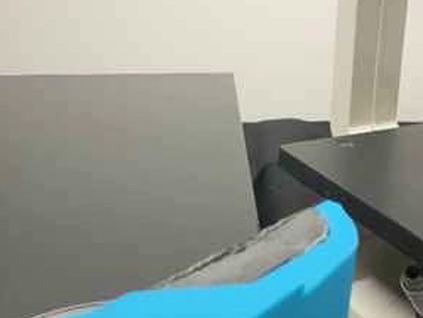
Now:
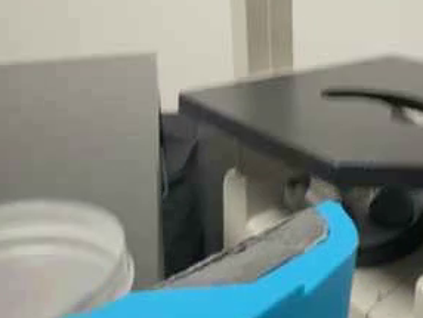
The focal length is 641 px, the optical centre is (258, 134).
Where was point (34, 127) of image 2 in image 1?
[119, 165]
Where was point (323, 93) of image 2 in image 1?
out of view
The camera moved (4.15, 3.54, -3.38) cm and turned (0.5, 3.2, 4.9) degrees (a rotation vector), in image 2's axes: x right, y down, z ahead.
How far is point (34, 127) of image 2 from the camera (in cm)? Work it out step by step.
In image 1: (119, 165)
Lens distortion: small
Without the rotation = (119, 165) rotated by (-0.5, -3.2, -4.9) degrees = (84, 185)
Shift in y = 185 − 127 = 58 px
Pixels from centre = 185 − 134 = 51 px
Depth = (focal length × move down − pixels from centre × move ahead) / shift = (641 × 3.54 − 51 × (-3.38)) / 58 = (2269.14 − (-172.38)) / 58 = 2441.52 / 58 = 42.1 cm
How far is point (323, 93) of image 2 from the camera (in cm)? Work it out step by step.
In image 1: out of view, so can't triangulate
Depth by eye ≈ 38.3 cm
